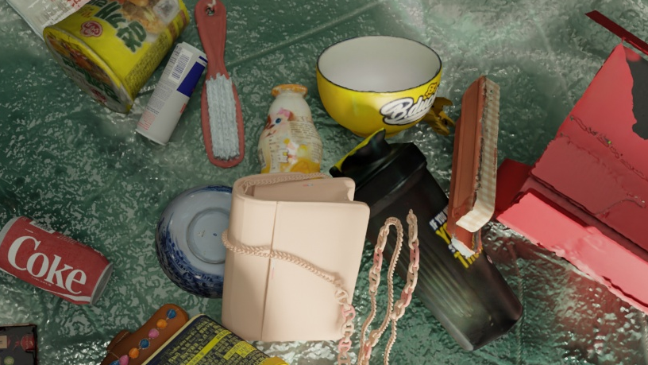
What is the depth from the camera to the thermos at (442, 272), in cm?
69.4
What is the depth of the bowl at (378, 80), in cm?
69.8
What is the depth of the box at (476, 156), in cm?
67.0
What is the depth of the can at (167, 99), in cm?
69.0
